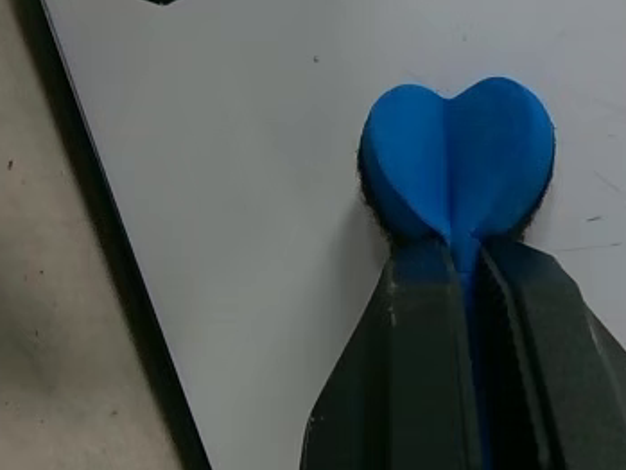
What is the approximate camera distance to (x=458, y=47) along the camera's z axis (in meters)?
0.121

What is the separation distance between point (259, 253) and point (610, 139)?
2.61 inches

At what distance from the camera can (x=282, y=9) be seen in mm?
134

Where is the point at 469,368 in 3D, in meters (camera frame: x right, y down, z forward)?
(0.015, 0.013, 0.070)

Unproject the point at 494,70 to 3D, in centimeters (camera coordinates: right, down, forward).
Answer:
(3.1, -2.8, 11.8)

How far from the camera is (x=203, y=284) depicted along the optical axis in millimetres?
143

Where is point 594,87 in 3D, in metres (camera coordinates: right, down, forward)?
(0.046, -0.024, 0.110)

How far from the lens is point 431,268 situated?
0.275 ft

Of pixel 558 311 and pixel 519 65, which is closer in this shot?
pixel 558 311

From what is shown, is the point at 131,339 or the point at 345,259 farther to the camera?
the point at 131,339

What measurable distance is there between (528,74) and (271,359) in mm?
70

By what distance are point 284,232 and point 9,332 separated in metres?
0.054

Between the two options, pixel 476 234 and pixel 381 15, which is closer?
pixel 476 234

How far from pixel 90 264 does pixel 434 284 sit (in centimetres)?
9.4

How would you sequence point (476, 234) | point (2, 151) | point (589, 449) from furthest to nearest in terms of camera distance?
point (2, 151) > point (476, 234) > point (589, 449)

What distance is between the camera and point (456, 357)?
0.229 feet

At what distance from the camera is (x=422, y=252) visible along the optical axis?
9.0 centimetres

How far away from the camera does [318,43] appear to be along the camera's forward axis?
0.428 ft

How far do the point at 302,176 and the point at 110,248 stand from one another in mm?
50

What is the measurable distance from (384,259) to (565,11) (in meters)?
0.052

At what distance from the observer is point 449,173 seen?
102mm

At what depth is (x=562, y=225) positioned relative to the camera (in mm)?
111

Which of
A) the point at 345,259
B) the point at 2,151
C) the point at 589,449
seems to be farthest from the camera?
the point at 2,151
